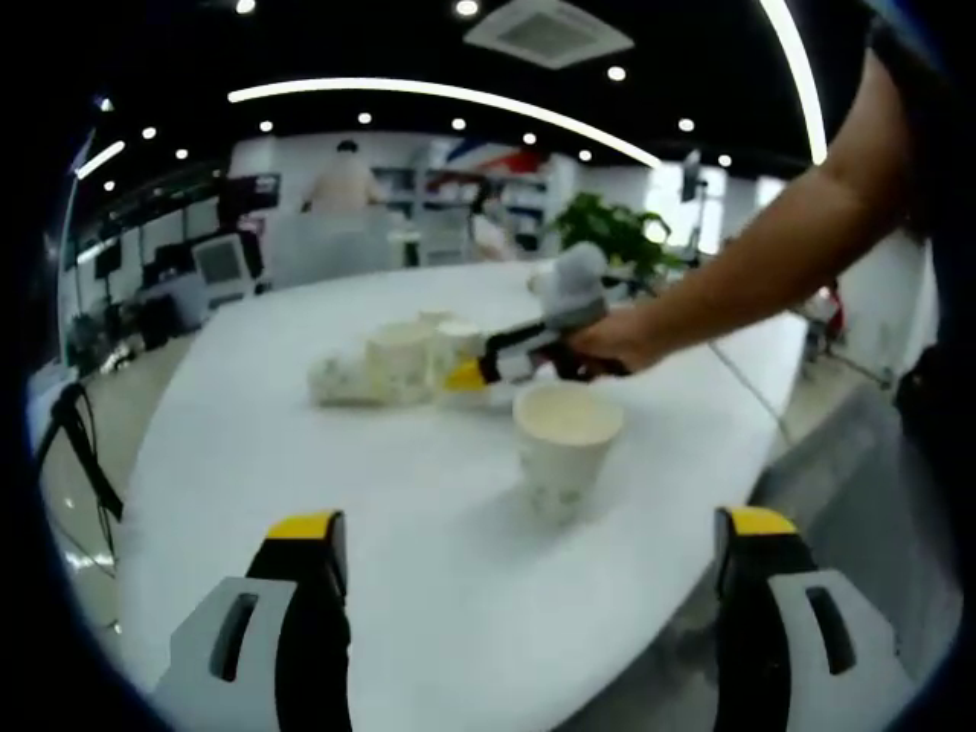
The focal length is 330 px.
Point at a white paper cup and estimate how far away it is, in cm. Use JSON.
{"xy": [568, 426], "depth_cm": 20.3}
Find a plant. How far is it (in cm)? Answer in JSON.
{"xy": [615, 227], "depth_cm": 75.1}
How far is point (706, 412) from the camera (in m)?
0.394
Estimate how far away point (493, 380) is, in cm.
32.7
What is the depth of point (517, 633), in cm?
15.1
